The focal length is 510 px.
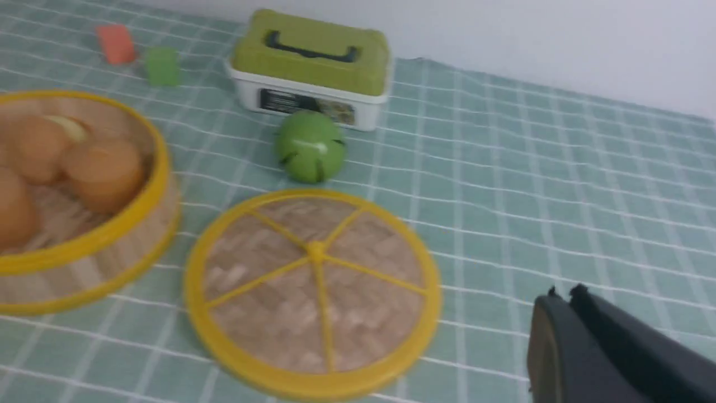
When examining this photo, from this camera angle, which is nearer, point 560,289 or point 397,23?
point 560,289

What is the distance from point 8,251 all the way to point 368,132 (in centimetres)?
40.0

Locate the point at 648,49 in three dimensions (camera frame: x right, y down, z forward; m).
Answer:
(0.397, -0.229, 0.724)

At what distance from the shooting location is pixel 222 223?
1.600ft

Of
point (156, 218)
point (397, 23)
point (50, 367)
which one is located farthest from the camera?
point (397, 23)

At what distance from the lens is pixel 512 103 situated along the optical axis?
740 mm

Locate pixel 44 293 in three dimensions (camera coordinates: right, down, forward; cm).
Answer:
(-25.8, 6.6, 40.5)

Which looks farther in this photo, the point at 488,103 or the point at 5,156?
the point at 488,103

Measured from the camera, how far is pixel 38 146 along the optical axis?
465 millimetres

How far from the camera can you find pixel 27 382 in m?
0.38

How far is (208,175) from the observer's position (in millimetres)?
558

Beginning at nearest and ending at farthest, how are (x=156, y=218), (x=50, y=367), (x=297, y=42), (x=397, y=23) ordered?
(x=50, y=367)
(x=156, y=218)
(x=297, y=42)
(x=397, y=23)

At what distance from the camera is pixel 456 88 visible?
756mm

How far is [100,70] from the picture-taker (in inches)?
26.92

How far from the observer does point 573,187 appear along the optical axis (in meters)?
0.61

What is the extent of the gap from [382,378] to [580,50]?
58.7 cm

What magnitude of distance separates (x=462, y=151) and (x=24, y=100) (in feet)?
1.59

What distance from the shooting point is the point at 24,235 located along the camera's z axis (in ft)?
1.42

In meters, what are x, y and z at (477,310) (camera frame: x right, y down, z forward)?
(0.101, 0.092, 0.468)

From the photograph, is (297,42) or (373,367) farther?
(297,42)

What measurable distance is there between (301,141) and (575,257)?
308 mm

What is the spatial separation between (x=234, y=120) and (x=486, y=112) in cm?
34.4

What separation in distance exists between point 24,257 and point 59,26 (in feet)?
1.73
